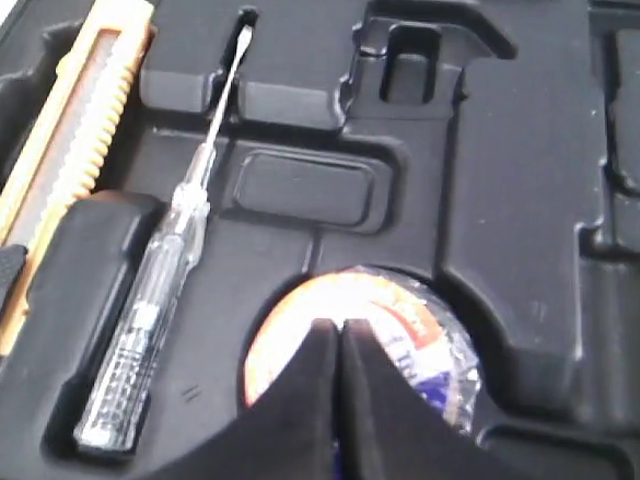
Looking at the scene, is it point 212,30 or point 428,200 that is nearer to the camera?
point 428,200

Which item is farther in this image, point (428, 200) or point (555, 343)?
point (428, 200)

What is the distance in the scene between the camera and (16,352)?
14.0cm

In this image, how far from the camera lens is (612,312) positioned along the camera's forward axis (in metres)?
0.145

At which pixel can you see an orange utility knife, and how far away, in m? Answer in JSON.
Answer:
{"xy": [76, 148], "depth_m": 0.170}

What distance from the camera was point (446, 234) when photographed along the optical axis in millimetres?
149

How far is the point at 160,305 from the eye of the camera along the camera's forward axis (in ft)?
0.468

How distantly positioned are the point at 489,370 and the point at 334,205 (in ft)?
0.211

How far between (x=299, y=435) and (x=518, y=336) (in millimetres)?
82

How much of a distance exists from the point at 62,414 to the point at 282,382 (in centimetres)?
7.4

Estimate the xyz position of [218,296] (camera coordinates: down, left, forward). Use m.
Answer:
(0.015, 0.027, 0.144)

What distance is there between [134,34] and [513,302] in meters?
0.153

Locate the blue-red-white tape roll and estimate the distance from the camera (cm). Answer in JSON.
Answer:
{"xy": [415, 323], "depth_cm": 12.1}

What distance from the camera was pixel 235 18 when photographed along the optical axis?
195 mm

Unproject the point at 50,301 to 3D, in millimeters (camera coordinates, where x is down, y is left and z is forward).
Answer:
(16, 71, 146)

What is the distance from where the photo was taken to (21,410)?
0.133 meters

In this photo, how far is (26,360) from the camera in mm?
139

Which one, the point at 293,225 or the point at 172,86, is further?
the point at 172,86

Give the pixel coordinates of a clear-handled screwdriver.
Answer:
[163,301]

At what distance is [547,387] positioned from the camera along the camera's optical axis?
133 mm
